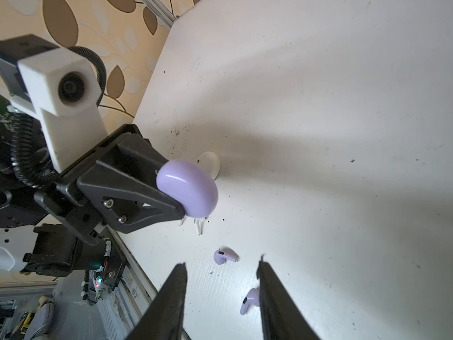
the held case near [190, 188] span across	2.9 cm
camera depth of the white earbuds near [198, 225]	28.8 cm
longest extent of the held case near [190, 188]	4.6 cm
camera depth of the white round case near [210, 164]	29.7 cm
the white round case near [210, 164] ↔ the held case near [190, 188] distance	16.9 cm
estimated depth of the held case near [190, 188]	12.9 cm
